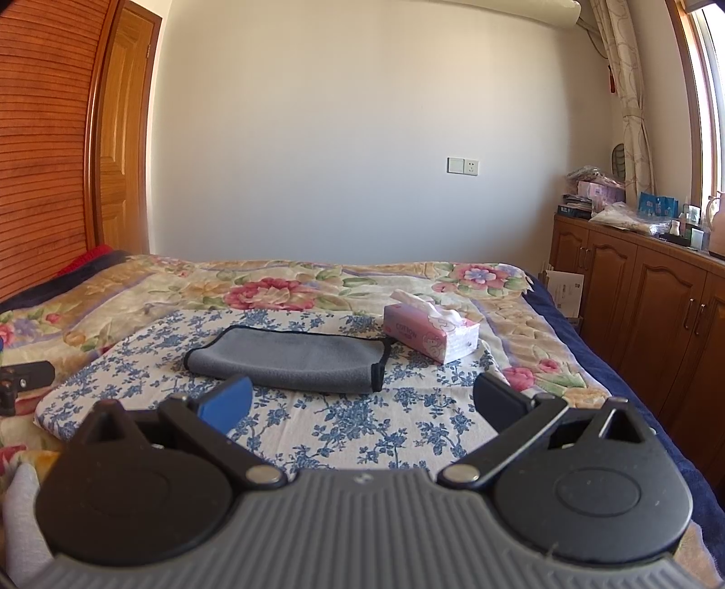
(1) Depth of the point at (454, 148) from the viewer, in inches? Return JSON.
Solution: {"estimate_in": 66.2}
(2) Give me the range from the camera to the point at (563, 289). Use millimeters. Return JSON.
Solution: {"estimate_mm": 1524}
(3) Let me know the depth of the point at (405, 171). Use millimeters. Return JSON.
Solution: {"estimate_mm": 1749}
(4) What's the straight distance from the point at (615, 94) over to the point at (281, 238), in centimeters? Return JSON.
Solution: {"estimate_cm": 230.5}
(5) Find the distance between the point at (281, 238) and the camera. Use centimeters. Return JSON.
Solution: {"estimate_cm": 191.7}
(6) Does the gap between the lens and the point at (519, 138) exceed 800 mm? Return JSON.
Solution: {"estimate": true}
